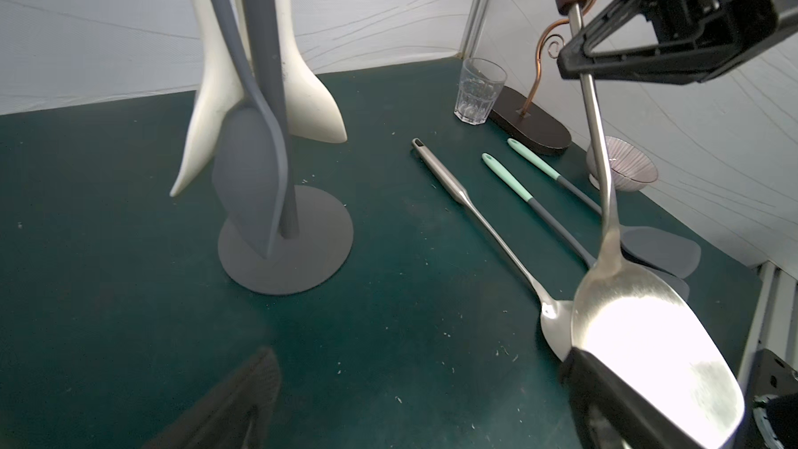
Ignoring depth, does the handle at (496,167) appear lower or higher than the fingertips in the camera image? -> Higher.
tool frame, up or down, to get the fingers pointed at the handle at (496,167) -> down
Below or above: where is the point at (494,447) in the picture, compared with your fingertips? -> Below.
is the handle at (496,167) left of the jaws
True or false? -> False.
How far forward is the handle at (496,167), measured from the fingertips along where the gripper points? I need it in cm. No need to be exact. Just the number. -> 39
